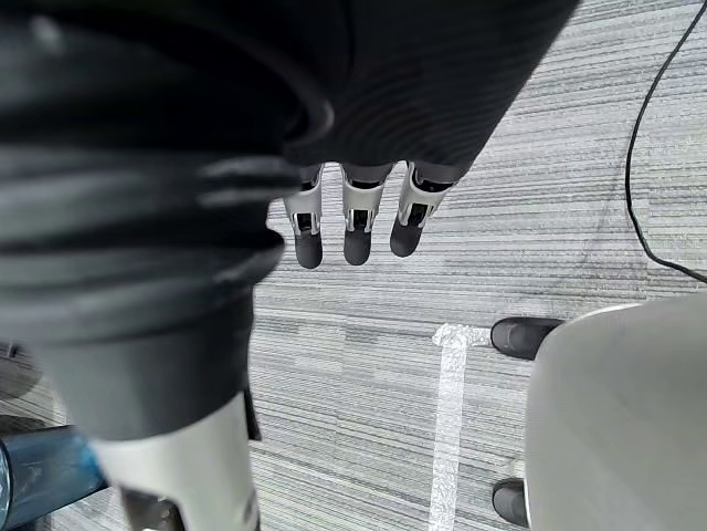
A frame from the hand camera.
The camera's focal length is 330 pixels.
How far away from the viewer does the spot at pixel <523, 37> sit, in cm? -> 5.0 centimeters
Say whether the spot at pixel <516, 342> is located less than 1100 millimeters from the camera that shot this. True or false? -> true
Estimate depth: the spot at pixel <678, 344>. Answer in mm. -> 152 millimeters
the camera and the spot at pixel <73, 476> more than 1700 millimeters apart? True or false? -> false
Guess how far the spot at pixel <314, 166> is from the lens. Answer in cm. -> 8.8 centimeters
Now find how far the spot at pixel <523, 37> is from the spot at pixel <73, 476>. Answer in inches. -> 42.5 inches
